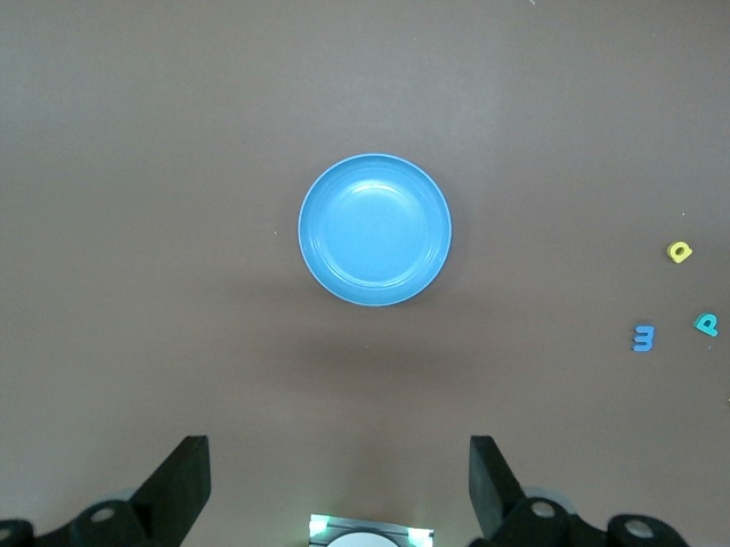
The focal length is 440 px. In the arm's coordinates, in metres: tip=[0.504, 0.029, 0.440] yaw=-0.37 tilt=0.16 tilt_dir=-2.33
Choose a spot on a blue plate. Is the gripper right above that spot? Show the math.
Blue plate: at (375, 229)
Spot straight below the gripper: (381, 246)
Error right in the image ≈ -0.007 m
Error up in the image ≈ 0.023 m
Image right, in the arm's axes = (cos(yaw), sin(yaw)) = (cos(-0.37), sin(-0.37)) = (0.932, -0.362)
Image up, in the arm's axes = (-sin(yaw), cos(yaw)) = (0.362, 0.932)
Move = error right · image right + error up · image up = -0.007 · (0.932, -0.362) + 0.023 · (0.362, 0.932) = (0.002, 0.024) m
New position = tip + move = (0.504, 0.029) + (0.002, 0.024) = (0.506, 0.053) m
Distance to move = √(0.002² + 0.024²) = 0.024 m
Lined up (within 0.02 m)? 0.024 ≥ 0.02, so no
